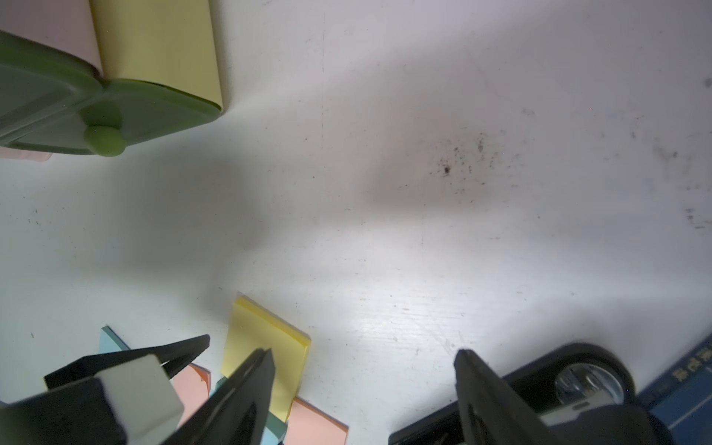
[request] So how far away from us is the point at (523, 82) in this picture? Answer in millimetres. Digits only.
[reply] 135
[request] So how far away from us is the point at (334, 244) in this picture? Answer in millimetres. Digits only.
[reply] 185
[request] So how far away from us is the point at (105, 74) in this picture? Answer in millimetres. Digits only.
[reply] 132
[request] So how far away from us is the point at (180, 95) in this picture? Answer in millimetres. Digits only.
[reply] 160
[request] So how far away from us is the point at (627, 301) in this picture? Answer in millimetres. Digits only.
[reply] 129
